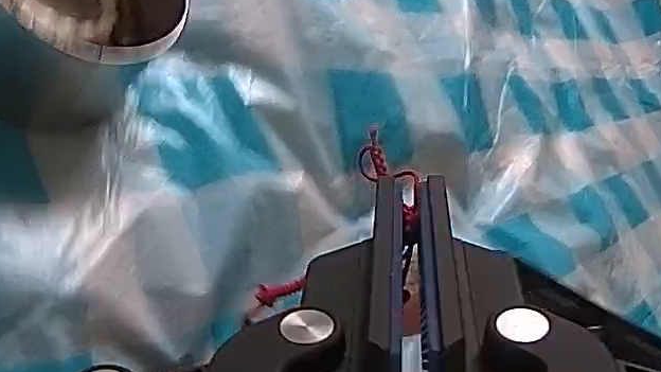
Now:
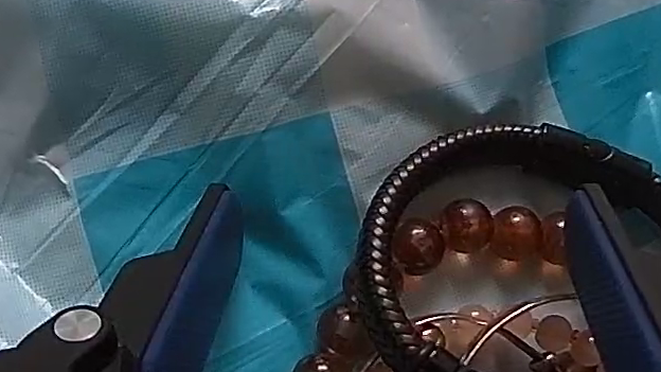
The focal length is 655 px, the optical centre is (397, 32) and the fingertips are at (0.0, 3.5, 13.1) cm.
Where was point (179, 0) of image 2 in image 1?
[9, 272]
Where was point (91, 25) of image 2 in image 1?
out of view
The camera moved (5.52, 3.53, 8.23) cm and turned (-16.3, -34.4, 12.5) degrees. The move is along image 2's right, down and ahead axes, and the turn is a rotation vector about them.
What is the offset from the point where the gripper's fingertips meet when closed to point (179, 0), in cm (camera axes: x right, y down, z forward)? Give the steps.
Same point in image 1: (9, 272)
Lens distortion: too large to triangulate
Depth by eye ≈ 12.8 cm
Right of the camera = (x − centre x) × depth / focal length = (179 − 397) × 12.8 / 655 = -4.3 cm
Down from the camera = (y − centre y) × depth / focal length = (0 − 32) × 12.8 / 655 = -0.6 cm
Offset = (right, down, depth) − fingertips = (-4.3, -0.6, 12.8) − (0.0, 3.5, 13.1) = (-4.3, -4.1, -0.3) cm
Between the fingers? no
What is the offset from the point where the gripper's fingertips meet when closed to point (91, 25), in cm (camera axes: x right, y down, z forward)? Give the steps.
Same point in image 1: out of view, so can't triangulate
Depth by eye ≈ 12.1 cm
Right of the camera ≈ -6.1 cm
Down from the camera ≈ -0.1 cm
Offset = (right, down, depth) − fingertips = (-6.1, -0.1, 12.1) − (0.0, 3.5, 13.1) = (-6.1, -3.6, -1.0) cm
Between the fingers? no
